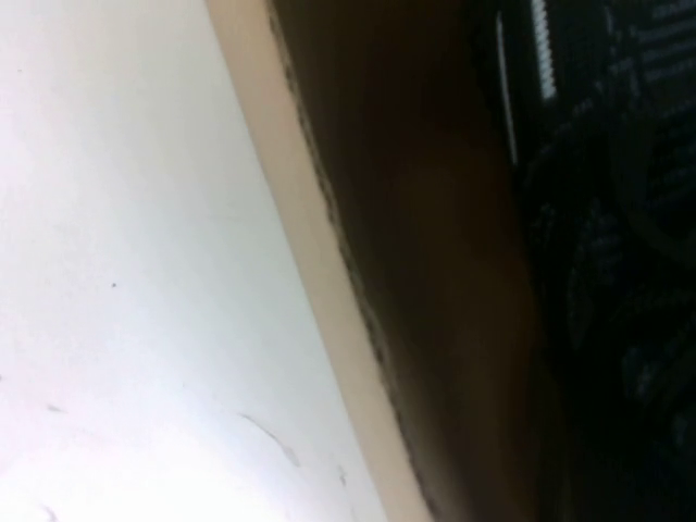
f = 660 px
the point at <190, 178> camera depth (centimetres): 20.5
